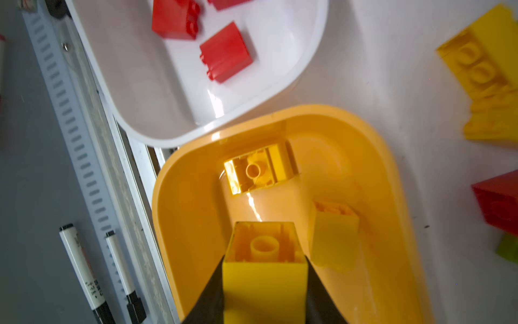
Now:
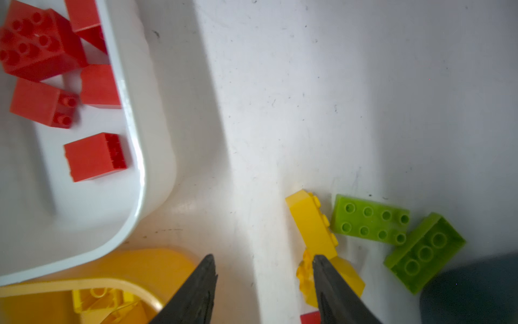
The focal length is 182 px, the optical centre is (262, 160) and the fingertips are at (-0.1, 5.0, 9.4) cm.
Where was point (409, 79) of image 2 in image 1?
out of view
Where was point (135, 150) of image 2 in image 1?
out of view
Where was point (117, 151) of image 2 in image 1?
[245, 44]
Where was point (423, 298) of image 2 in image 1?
out of view
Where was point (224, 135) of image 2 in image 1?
[351, 2]
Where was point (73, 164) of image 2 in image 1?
[210, 62]
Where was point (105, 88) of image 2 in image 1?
out of view
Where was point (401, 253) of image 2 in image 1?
out of view
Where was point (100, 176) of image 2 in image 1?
[234, 73]
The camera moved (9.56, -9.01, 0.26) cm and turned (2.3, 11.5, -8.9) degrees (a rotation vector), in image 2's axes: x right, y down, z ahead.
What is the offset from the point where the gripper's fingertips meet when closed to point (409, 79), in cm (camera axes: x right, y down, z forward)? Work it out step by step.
In image 1: out of view, so can't triangulate
Estimated depth: about 16.7 cm
Right of the camera: about 13.5 cm
Down from the camera: about -7.0 cm
From the fingertips = (right, down, depth) - fingertips = (13.5, -7.0, 16.7) - (-0.1, 5.0, 9.4) = (13.6, -12.0, 7.3) cm
Between the fingers? no
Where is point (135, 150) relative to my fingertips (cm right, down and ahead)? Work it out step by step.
In image 1: out of view, so can't triangulate
Estimated depth: about 10.5 cm
Right of the camera = (x - centre x) * depth / focal length = (135 - 262) * 10.5 / 182 = -7.3 cm
Down from the camera = (y - centre y) * depth / focal length = (150 - 160) * 10.5 / 182 = -0.6 cm
From the fingertips = (right, down, depth) - fingertips = (-7.3, -0.6, 10.5) - (-0.1, 5.0, 9.4) = (-7.2, -5.6, 1.1) cm
Between the fingers? no
